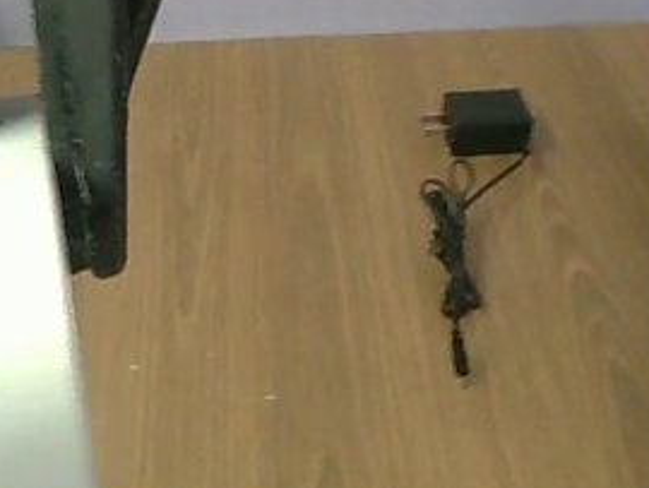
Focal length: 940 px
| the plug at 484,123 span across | 4 cm |
